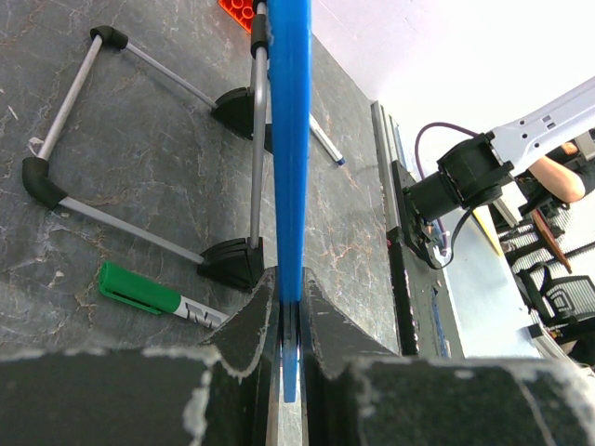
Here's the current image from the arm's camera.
1. I'd like the distance from the camera to the green marker at (148,293). Use a full sentence.
From where the picture was taken, the green marker at (148,293) is about 19.8 cm away.
2. I'd like the distance from the camera to the surface at (429,246). Use a full sentence.
From where the picture was taken, the surface at (429,246) is about 57.2 cm away.
3. I'd like the distance from the camera to the surface at (36,274). Use a full sentence.
From where the picture was taken, the surface at (36,274) is about 17.1 cm away.
4. I'd like the distance from the camera to the surface at (69,202). Use a full sentence.
From where the picture was taken, the surface at (69,202) is about 19.5 cm away.
5. I'd like the distance from the camera to the surface at (30,109). Use a full sentence.
From where the picture was taken, the surface at (30,109) is about 20.7 cm away.
6. I'd like the distance from the camera to the surface at (25,203). Use a full sentence.
From where the picture was taken, the surface at (25,203) is about 18.1 cm away.
7. Give me the depth of the surface at (6,152). Use a full sentence.
From the viewpoint of this photo, the surface at (6,152) is 18.6 cm away.
